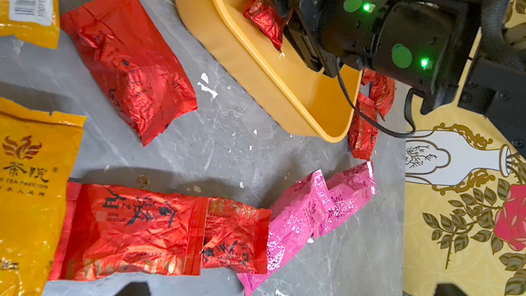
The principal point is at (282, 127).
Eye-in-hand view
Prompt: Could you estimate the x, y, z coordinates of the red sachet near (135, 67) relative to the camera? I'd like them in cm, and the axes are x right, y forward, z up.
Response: (-10.0, 21.0, 3.5)

